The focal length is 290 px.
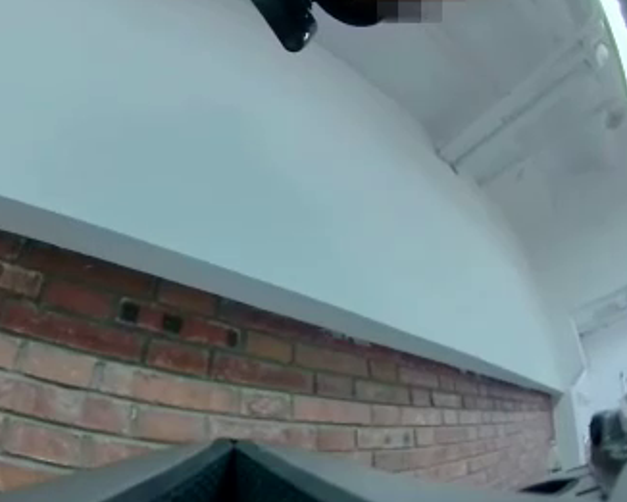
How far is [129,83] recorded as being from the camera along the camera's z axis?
1.545 ft

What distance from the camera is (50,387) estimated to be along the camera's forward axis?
26.4 cm

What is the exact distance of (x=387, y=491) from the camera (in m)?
0.060

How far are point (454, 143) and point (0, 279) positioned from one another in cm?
221.9

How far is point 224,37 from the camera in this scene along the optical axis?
33.69 inches

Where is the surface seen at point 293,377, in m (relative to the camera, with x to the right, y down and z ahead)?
(-0.033, 0.253, 0.546)

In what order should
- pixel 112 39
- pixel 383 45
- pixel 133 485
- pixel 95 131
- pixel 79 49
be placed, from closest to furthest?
1. pixel 133 485
2. pixel 95 131
3. pixel 79 49
4. pixel 112 39
5. pixel 383 45

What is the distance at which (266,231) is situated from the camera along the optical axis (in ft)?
1.627

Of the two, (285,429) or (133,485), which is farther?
(285,429)

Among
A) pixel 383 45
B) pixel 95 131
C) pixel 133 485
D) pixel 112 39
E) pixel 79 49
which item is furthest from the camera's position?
pixel 383 45

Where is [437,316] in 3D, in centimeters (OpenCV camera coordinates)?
(33.7, 16.6, 77.0)

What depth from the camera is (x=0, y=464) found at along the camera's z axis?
16.5 cm

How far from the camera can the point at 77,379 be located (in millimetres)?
296

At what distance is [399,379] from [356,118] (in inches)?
37.64

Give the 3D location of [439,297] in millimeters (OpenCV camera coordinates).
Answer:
(365, 124, 832)

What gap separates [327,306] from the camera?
0.515 meters

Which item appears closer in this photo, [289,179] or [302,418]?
[302,418]

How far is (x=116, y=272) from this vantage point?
41.5cm

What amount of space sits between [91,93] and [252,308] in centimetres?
51.7

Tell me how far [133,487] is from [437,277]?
0.934 meters

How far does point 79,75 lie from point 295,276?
55.6cm

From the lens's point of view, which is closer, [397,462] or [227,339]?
[227,339]

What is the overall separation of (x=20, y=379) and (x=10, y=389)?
0.020 metres
